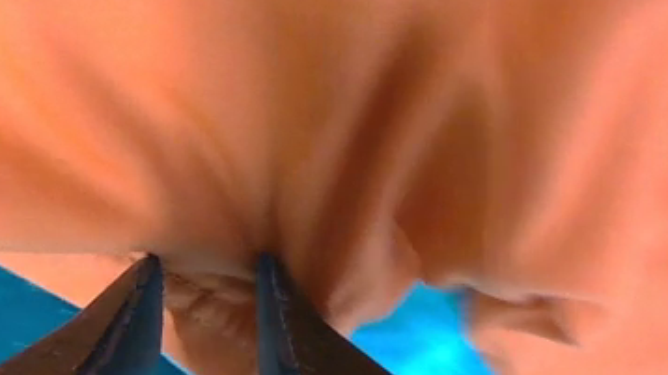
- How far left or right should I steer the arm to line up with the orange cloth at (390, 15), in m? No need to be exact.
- Roughly 0.03 meters right for the orange cloth at (390, 15).
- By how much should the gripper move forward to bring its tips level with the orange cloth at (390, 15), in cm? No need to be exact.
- Approximately 1 centimeter.
